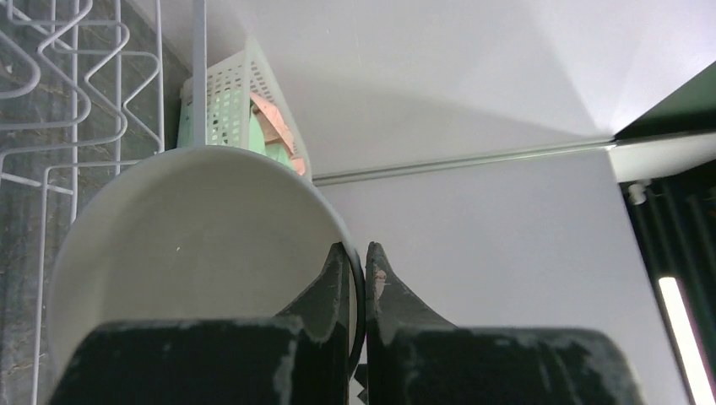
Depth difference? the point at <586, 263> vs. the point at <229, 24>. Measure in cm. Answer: 50.9 centimetres
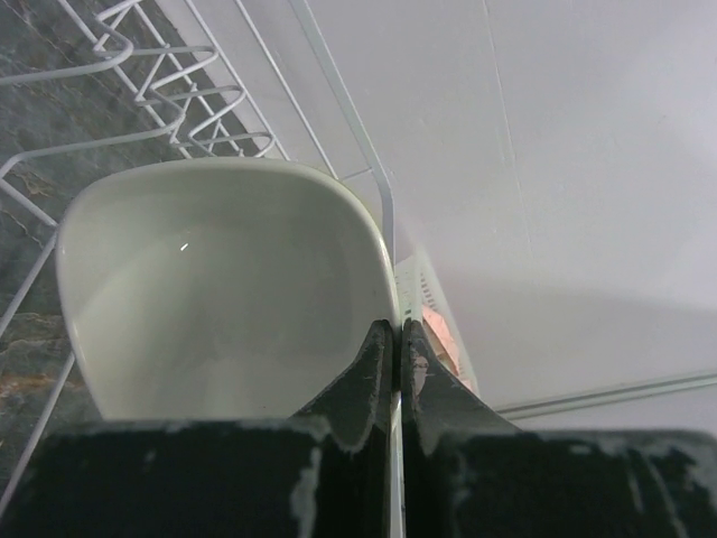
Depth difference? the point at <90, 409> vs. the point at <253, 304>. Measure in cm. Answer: 6.4 centimetres
